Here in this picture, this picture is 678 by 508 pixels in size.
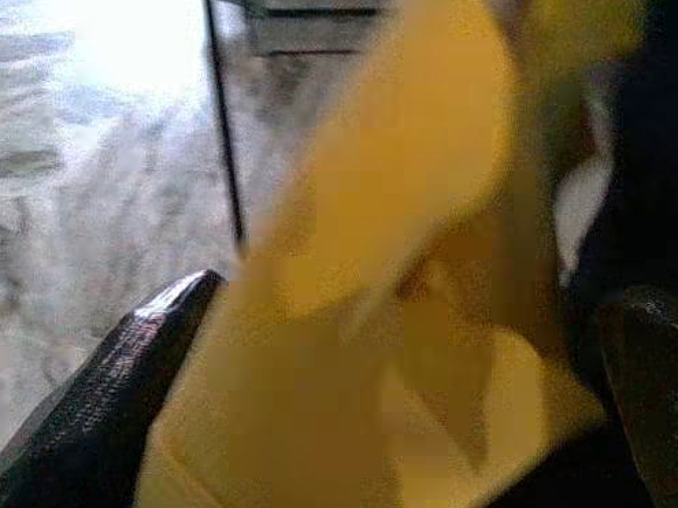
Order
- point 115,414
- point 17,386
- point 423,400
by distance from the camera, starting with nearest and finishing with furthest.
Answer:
point 115,414
point 423,400
point 17,386

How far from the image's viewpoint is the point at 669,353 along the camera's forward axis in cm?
7.6

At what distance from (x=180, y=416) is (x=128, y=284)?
935 mm

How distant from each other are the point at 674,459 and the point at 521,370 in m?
0.027

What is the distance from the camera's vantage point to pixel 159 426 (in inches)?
2.46

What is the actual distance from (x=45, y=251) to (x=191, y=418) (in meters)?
1.023

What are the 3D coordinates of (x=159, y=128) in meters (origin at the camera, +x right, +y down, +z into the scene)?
(-0.359, -0.252, 1.141)

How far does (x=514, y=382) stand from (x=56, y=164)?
3.747 feet

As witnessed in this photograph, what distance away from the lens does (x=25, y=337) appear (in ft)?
2.879

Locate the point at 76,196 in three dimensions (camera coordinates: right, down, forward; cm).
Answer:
(-47.6, -10.3, 103.3)

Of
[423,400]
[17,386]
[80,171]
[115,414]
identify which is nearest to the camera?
[115,414]

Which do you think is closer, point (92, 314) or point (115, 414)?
point (115, 414)

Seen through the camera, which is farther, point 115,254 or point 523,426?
point 115,254

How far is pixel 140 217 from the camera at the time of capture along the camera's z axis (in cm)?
101.4

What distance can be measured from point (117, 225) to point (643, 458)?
1021 mm

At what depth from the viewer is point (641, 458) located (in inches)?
3.24

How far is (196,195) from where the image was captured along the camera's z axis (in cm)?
104.7

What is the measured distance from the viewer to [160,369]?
66 millimetres

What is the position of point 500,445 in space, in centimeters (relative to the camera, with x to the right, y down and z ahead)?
(2.8, 3.3, 9.4)

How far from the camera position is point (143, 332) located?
0.068 meters

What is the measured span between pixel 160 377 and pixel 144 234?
98.2 cm

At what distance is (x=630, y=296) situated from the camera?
0.088m

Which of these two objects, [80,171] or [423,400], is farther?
[80,171]
